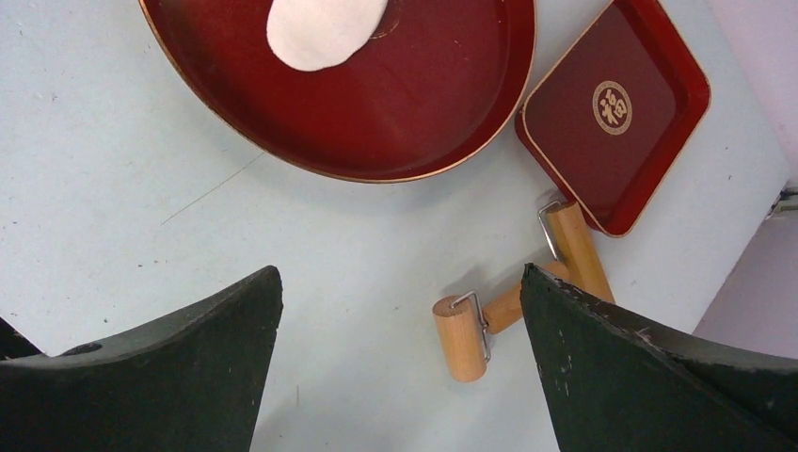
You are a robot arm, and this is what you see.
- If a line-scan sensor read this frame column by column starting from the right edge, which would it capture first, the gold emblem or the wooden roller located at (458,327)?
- the gold emblem
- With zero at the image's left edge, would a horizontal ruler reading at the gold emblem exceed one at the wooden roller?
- yes
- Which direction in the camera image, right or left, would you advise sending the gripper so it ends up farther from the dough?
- right
